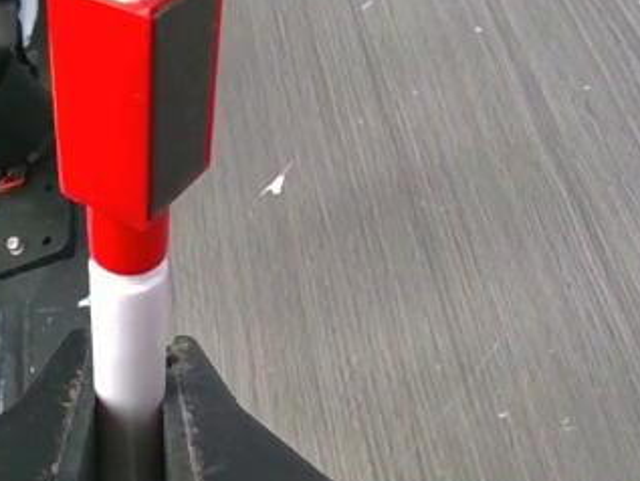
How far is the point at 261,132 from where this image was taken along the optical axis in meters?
0.479

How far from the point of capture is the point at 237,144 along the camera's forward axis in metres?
0.482

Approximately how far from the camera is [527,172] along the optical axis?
409 mm

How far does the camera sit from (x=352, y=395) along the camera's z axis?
1.252 ft

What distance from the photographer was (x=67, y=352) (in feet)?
0.414

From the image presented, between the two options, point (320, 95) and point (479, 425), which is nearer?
point (479, 425)

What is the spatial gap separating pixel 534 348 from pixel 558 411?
0.027 meters

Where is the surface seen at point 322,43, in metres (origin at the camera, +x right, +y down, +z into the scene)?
(-0.001, -0.110, 0.499)

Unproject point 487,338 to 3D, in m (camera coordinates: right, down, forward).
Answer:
(0.066, 0.040, 0.376)

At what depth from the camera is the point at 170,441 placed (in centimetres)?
9.8

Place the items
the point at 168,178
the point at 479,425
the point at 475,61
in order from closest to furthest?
the point at 168,178, the point at 479,425, the point at 475,61

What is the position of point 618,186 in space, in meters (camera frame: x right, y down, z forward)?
(0.120, -0.022, 0.392)

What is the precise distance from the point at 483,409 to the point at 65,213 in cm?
25.6

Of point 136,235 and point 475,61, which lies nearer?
point 136,235

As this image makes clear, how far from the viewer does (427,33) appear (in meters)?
0.474

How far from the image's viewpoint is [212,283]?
1.439 ft

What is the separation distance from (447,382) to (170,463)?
0.934ft

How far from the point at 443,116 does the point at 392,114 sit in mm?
26

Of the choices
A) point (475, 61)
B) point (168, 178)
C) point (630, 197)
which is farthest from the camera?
point (475, 61)

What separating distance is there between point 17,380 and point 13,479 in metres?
0.391

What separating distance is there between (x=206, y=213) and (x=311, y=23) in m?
0.131

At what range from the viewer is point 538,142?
416 millimetres
